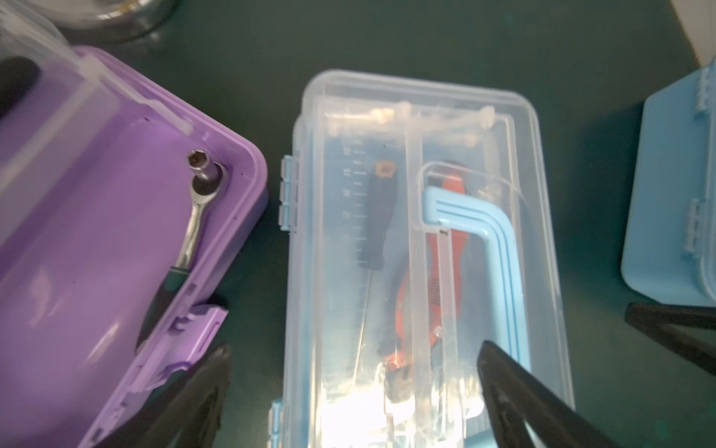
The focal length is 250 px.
lateral correction for the light blue handle = 5.5 cm right
fingertip distance (the purple toolbox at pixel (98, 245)) = 24.4 cm
the light blue handle vert. offset from the tool axis, wrist cam = 2.8 cm up
the light blue handle forward distance from tips along the approach axis = 6.6 cm
